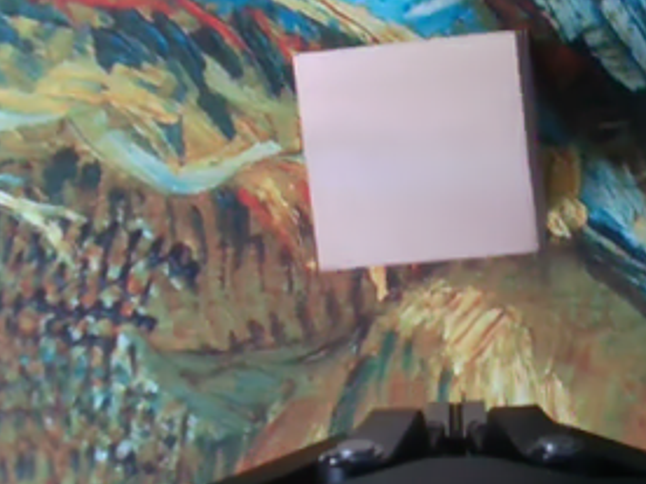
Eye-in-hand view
[request] Before I pick it up, is the block at pixel (417, 153) wider than 0.03 m? Yes or no?
[reply] Yes.
[request] Give me the depth of the block at pixel (417, 153). I need it in m.
[reply] 0.275 m.
